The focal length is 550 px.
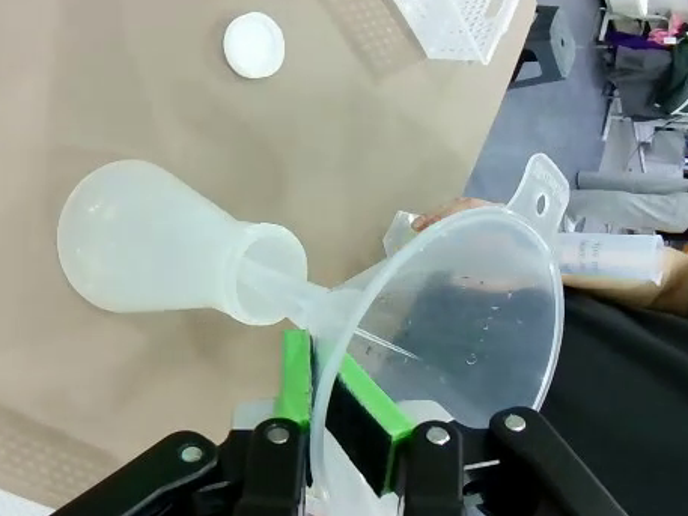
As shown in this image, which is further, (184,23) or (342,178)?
(342,178)

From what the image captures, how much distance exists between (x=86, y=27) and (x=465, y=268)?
0.968 feet

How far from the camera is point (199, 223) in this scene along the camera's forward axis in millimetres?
263

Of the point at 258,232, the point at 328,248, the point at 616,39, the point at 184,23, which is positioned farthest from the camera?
the point at 616,39

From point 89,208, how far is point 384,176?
12.28 inches

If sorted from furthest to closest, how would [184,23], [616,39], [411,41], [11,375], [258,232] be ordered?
[616,39] → [411,41] → [184,23] → [11,375] → [258,232]

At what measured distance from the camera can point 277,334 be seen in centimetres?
47.7

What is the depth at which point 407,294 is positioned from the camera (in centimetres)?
19.4

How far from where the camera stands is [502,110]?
235.6 centimetres

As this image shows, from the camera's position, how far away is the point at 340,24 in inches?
19.05

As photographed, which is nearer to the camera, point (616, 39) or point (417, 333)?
point (417, 333)

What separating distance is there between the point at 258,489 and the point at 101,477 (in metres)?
0.349

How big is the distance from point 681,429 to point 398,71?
46.0 centimetres

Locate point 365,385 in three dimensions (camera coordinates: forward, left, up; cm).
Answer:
(12.5, -0.5, -3.0)

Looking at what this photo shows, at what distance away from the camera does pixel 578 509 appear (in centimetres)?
8.6

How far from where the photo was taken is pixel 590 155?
3.326 metres

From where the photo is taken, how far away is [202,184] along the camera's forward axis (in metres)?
0.402

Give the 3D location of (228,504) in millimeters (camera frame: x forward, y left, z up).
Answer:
(98, 22, -49)

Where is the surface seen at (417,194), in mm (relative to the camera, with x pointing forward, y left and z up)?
(602, -83, 70)

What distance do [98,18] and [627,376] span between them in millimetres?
557

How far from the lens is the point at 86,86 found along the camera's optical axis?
32.2cm

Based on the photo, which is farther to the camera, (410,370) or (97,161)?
(97,161)

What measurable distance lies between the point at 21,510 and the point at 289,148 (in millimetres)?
359
